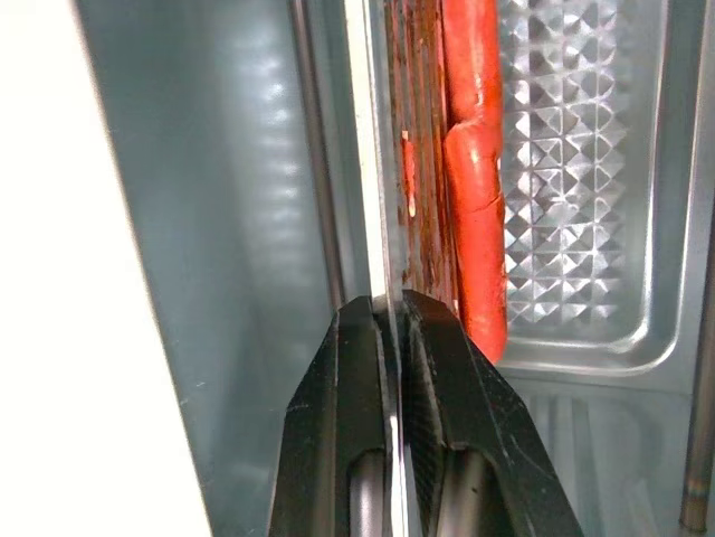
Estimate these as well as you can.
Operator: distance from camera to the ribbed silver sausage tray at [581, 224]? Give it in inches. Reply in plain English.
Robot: The ribbed silver sausage tray at [581, 224] has a depth from the camera of 9.5 inches.
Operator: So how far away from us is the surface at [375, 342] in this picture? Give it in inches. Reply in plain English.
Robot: The range from the camera to the surface at [375, 342] is 2.9 inches.
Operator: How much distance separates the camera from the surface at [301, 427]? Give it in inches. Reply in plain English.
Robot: From where the picture was taken, the surface at [301, 427] is about 2.4 inches away.
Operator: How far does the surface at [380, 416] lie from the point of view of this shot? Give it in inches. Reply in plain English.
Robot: Relative to the camera, the surface at [380, 416] sits at a depth of 2.4 inches.
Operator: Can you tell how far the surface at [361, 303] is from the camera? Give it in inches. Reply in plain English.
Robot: The z-distance from the camera to the surface at [361, 303] is 3.4 inches.
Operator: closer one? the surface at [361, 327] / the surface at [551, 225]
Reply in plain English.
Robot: In the depth comparison of the surface at [361, 327] and the surface at [551, 225], the closer one is the surface at [361, 327].
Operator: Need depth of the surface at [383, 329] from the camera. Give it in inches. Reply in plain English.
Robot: Along the camera's viewing axis, the surface at [383, 329] is 3.2 inches out.
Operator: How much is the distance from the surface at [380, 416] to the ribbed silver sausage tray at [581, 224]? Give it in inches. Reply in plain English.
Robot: The ribbed silver sausage tray at [581, 224] lies at a distance from the surface at [380, 416] of about 8.7 inches.
